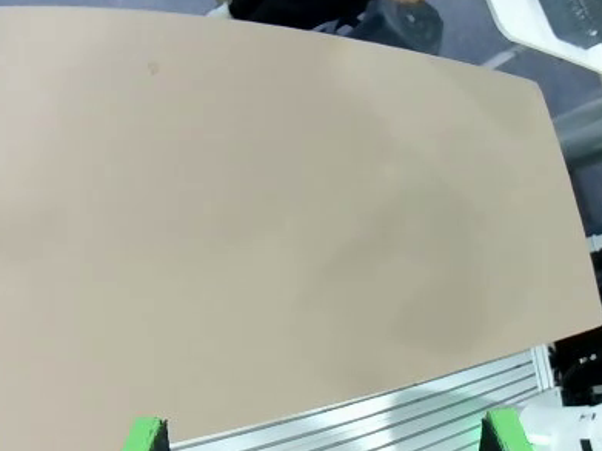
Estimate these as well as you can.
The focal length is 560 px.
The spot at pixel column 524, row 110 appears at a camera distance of 1.183 m.
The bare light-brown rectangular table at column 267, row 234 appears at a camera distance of 0.760 m.
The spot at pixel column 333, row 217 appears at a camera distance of 0.823 m.
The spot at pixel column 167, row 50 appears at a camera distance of 0.767 m.
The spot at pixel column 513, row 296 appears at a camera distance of 0.979 m.
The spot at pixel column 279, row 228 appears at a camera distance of 0.771 m.
